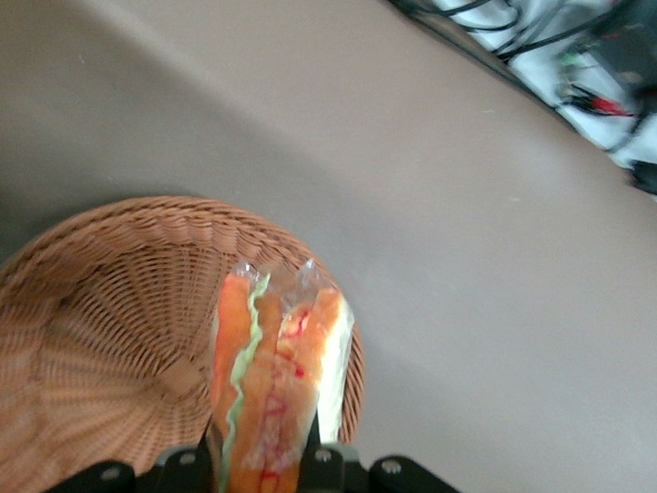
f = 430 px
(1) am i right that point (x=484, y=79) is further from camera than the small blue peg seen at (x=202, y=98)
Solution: I can't find the small blue peg in this picture.
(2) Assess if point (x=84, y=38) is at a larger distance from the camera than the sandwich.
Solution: Yes.
